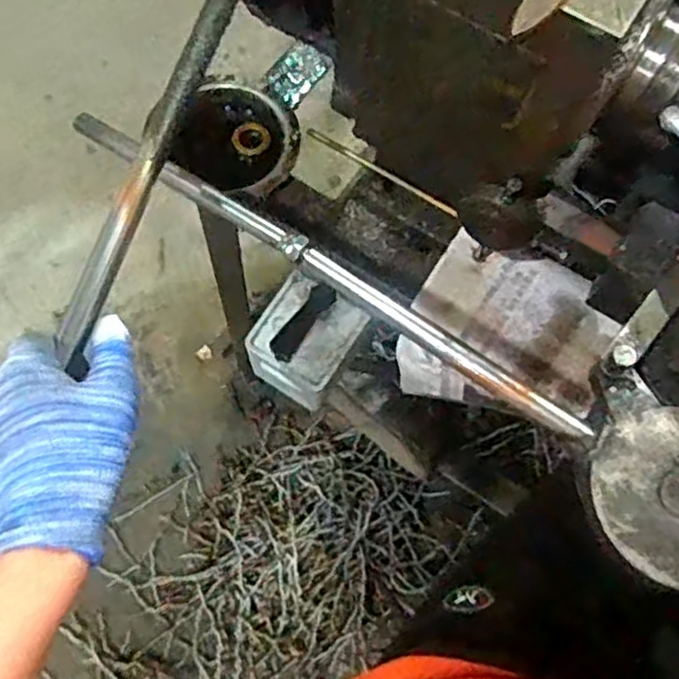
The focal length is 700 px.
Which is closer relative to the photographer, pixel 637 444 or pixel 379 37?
pixel 637 444

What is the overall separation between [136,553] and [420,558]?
0.48 metres

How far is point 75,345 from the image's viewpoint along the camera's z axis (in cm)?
38.5

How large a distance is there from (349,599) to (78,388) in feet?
3.05

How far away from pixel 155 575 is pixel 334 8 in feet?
3.34

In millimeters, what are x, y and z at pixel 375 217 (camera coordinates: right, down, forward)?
(34, -114, 640)

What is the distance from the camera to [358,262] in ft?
2.10

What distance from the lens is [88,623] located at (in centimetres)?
117.3

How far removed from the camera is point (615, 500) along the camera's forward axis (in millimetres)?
405

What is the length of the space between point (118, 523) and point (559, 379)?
887 mm

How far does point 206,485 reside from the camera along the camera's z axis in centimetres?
124.8

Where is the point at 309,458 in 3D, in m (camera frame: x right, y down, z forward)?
(-0.054, 0.207, 1.255)

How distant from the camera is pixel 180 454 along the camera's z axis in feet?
4.16

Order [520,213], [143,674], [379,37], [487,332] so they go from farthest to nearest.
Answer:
[143,674] > [487,332] > [520,213] > [379,37]

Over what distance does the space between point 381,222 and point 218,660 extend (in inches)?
33.33

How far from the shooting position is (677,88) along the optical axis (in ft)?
1.38

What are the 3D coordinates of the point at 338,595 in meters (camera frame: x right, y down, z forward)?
(-0.003, 0.407, 1.162)

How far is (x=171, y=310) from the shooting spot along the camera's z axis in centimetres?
139.0

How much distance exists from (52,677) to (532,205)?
106.8 cm

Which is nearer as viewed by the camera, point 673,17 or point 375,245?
point 673,17

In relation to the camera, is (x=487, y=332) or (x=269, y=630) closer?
(x=487, y=332)

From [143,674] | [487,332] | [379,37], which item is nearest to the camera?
[379,37]

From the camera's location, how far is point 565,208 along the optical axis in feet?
1.67
